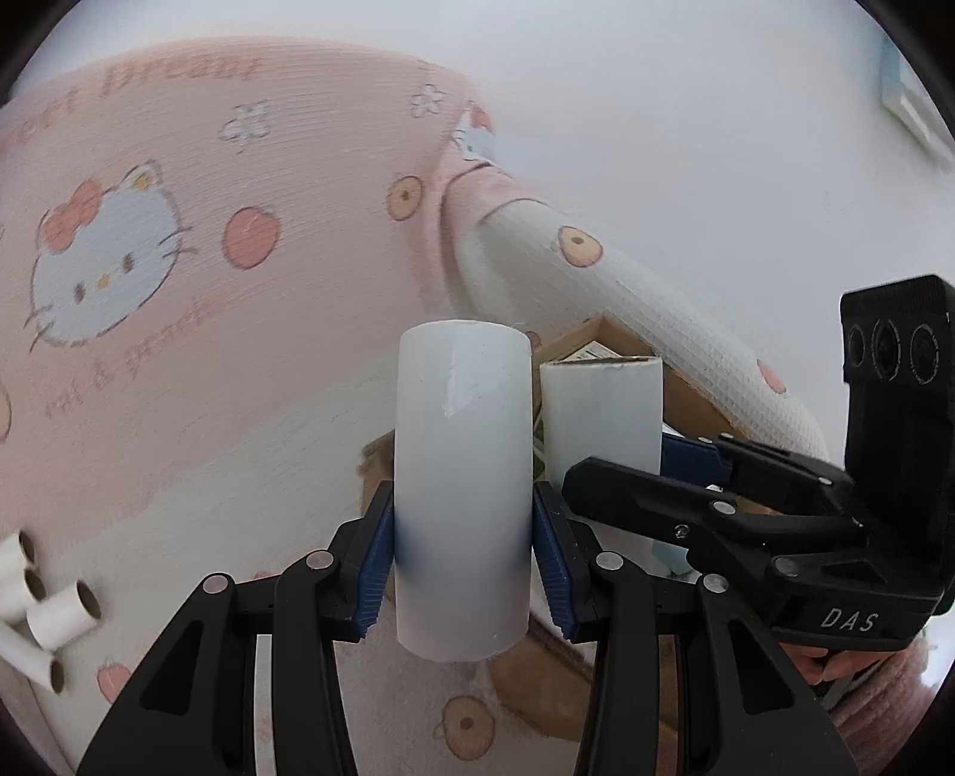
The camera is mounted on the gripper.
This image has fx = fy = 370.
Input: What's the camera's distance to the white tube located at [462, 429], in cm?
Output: 10.2
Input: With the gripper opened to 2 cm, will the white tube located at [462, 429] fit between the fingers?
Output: No
